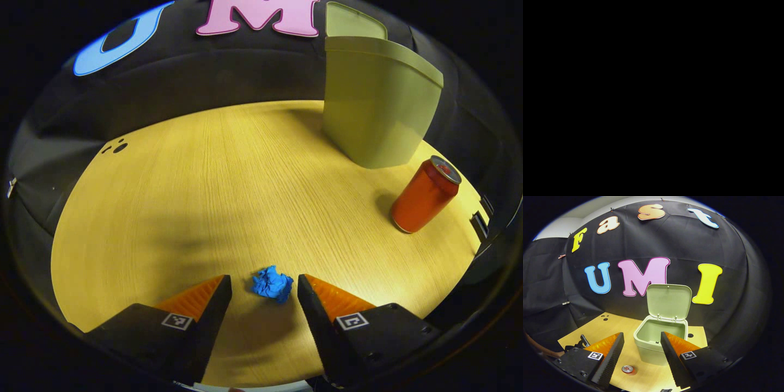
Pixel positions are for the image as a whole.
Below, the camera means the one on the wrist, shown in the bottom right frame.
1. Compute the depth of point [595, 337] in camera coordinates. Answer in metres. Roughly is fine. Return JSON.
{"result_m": 0.51}
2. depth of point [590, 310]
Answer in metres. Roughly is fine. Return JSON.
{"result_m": 0.89}
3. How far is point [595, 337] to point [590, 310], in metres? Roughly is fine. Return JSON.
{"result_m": 0.52}
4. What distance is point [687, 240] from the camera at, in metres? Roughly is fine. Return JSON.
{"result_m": 0.39}
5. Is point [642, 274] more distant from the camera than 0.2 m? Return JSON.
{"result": true}
